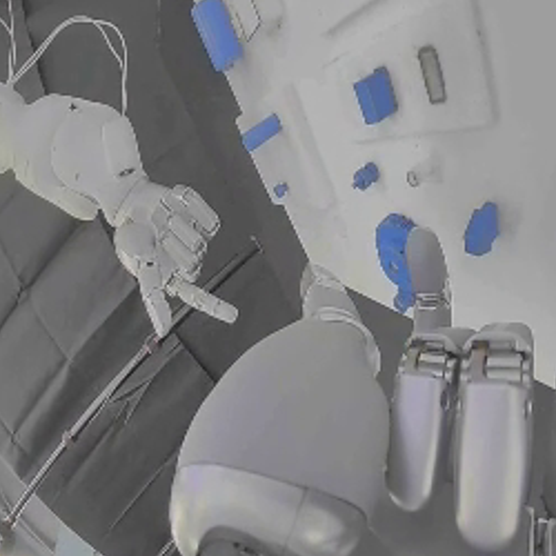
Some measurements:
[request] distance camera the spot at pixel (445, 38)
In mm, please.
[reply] Depth: 107 millimeters.
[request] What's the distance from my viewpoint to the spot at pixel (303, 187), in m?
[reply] About 0.317 meters.
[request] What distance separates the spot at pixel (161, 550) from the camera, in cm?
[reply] 113.5 centimeters from the camera.
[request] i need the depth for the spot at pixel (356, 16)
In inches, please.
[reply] 6.0 inches or so.
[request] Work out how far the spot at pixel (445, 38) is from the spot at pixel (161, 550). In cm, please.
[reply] About 158.5 centimeters, straight-line.
